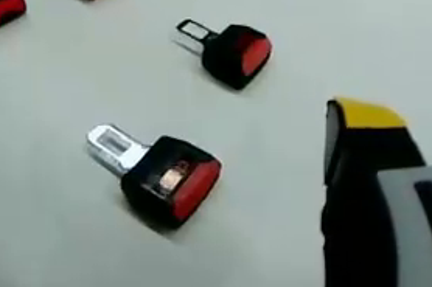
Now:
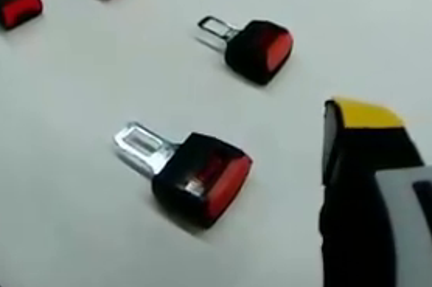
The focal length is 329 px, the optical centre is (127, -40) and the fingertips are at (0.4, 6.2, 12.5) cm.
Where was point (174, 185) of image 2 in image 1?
[141, 186]
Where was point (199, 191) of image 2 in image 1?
[165, 194]
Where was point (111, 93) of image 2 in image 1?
[91, 95]
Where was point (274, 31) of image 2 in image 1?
[251, 36]
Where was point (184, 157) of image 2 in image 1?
[152, 159]
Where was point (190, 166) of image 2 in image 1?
[157, 168]
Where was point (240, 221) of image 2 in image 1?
[208, 223]
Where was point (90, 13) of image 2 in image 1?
[73, 14]
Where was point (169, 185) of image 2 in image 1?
[137, 185]
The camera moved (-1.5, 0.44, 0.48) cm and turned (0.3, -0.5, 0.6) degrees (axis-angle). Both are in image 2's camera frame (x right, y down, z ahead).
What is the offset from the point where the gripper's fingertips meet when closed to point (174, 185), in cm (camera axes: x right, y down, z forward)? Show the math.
In image 1: (141, 186)
Lens distortion: too large to triangulate
Depth by eye ≈ 14.5 cm
Right of the camera ≈ 2.5 cm
Down from the camera ≈ 12.1 cm
From the fingertips = (right, down, depth) - fingertips = (2.5, 12.1, 14.5) - (0.4, 6.2, 12.5) = (2.1, 5.9, 2.0) cm
Between the fingers? no
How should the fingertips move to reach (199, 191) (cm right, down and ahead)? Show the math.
In image 1: (165, 194)
Lens distortion: too large to triangulate
Depth by eye ≈ 13.8 cm
Right of the camera ≈ 3.8 cm
Down from the camera ≈ 12.1 cm
From the fingertips = (right, down, depth) - fingertips = (3.8, 12.1, 13.8) - (0.4, 6.2, 12.5) = (3.4, 5.9, 1.3) cm
Between the fingers? no
